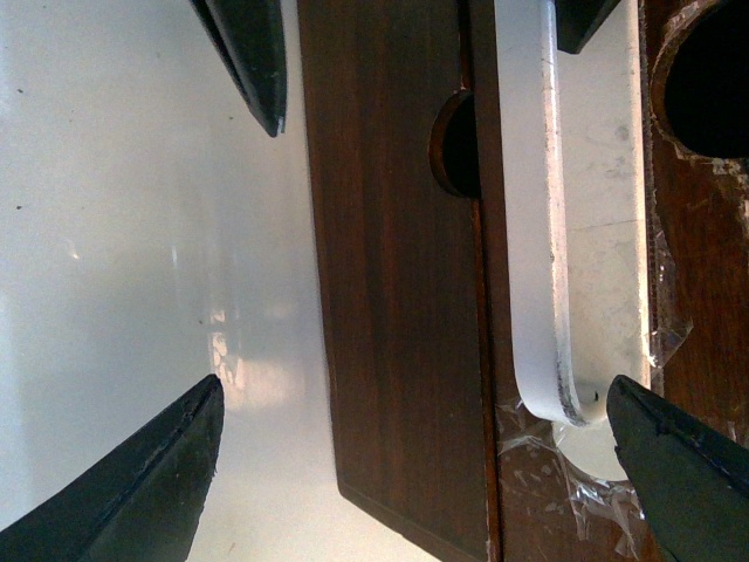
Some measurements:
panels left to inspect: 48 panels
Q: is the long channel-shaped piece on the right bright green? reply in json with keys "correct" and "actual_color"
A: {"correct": false, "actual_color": "white"}
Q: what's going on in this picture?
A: a gripper's black parts frame a close view of a glossy pale surface, a dark brown panel with a rounded cutout, and a white channel-shaped piece with some clear film or tape near its end.
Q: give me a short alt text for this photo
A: a close-up of dark brown wood-look panels beside a shiny white surface, with black gripper parts at the edges.
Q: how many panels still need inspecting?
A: there are 48 panels left to inspect.
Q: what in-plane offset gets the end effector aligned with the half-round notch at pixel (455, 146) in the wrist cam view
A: Jog 2.2 centimetres right and 2.8 centimetres up.
